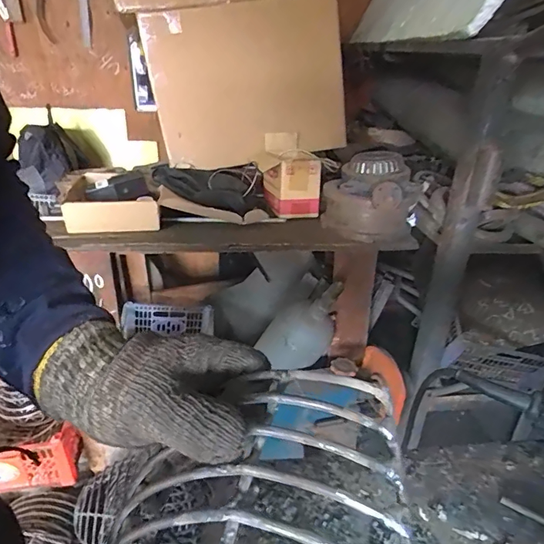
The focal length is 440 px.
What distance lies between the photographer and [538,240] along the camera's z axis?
99.5 cm

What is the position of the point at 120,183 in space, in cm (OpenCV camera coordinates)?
(-40.1, -23.6, 116.3)

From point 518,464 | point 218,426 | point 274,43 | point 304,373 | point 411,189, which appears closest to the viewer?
point 218,426

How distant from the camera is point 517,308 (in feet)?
3.76

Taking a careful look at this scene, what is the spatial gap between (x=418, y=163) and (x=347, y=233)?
0.66 m

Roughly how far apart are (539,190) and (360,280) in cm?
48.2

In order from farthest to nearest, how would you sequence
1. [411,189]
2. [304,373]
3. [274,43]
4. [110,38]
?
[110,38]
[274,43]
[411,189]
[304,373]

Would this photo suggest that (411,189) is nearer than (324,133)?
Yes

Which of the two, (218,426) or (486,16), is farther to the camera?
(486,16)

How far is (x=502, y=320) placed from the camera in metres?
1.16

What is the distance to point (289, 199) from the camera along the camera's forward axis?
1129 millimetres

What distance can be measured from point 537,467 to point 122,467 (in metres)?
1.06

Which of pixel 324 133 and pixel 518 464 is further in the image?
pixel 324 133

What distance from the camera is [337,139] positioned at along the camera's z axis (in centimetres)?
124.9

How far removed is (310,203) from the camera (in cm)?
113.5

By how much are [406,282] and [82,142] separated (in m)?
1.47

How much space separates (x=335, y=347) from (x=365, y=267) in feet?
0.87

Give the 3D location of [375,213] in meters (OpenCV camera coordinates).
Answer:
(0.231, -0.132, 0.979)

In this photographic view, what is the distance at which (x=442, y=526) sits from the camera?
275mm

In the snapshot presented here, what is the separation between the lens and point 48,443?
104.5cm

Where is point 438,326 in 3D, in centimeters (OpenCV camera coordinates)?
(41.2, 13.5, 109.0)

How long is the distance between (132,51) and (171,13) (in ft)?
2.19

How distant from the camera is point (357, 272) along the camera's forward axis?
3.549 ft
